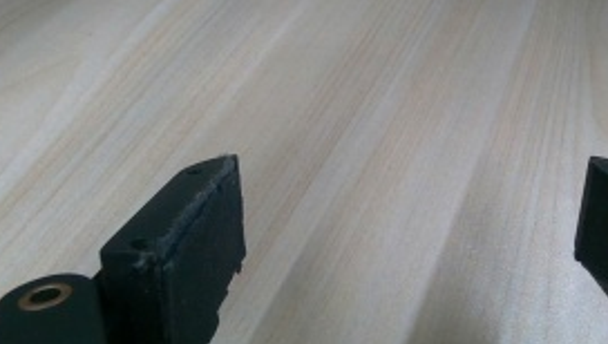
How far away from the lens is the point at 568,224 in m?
0.13

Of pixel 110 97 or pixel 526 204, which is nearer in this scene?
pixel 526 204

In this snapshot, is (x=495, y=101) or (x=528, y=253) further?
(x=495, y=101)

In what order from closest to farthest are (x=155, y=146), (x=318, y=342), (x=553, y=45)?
(x=318, y=342) → (x=155, y=146) → (x=553, y=45)

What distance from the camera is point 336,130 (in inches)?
5.99

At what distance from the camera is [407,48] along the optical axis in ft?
0.56

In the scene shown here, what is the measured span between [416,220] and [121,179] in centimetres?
8.4

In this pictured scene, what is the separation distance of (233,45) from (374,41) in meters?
0.05

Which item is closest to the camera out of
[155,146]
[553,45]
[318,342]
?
[318,342]

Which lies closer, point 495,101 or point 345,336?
point 345,336

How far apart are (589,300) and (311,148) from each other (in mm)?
89

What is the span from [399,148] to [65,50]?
0.374 ft

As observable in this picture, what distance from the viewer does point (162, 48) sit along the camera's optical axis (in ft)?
0.56

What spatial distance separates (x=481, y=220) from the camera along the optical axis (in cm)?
13.6

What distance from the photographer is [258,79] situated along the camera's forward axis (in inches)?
6.41

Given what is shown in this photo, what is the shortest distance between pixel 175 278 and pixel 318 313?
6.3 cm

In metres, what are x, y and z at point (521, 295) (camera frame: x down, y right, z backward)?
(0.033, 0.058, -0.124)

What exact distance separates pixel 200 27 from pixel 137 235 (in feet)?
0.40

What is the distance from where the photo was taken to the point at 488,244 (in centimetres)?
13.2

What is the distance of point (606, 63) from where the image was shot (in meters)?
0.17

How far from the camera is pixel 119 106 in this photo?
15.7 cm

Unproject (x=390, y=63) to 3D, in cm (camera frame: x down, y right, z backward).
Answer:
(-3.8, 3.0, -16.6)

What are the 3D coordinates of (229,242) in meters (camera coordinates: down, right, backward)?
(0.013, -0.013, -0.090)
